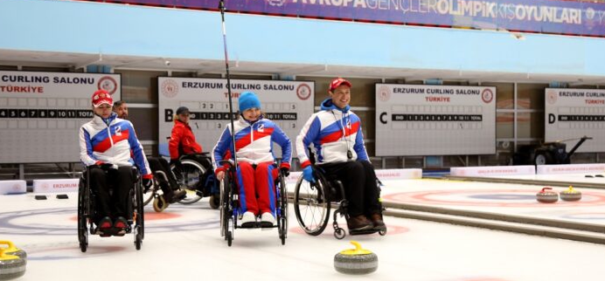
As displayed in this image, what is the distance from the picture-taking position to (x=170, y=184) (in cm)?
769

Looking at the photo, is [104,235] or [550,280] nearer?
[550,280]

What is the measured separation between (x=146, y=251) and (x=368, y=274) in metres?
1.69

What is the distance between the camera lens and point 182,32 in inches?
470

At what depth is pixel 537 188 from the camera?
1006 cm

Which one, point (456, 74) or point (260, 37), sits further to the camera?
point (456, 74)

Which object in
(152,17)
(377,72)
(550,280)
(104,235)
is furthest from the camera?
(377,72)

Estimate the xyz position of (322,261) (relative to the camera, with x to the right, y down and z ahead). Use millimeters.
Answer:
(118, 724, 4418)

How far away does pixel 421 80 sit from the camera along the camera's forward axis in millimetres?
15972

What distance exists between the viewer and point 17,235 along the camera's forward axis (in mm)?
5720

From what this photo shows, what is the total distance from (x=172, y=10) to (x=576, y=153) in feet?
34.4

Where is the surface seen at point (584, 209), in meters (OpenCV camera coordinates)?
(2.67, 0.66, 7.00)

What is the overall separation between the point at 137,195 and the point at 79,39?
6818mm

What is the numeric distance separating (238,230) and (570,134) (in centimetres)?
1319

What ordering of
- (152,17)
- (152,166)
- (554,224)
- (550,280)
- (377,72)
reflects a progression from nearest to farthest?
1. (550,280)
2. (554,224)
3. (152,166)
4. (152,17)
5. (377,72)

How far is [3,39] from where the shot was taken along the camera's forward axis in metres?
10.6

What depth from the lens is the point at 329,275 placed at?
394 cm

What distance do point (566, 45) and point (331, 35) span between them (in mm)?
5457

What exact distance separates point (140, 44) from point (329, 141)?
6688mm

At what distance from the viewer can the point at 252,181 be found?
5.20 metres

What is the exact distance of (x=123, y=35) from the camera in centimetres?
1149

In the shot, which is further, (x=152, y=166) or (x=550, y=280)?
(x=152, y=166)

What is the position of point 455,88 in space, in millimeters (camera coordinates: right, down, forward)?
(3327, -1128, 16020)
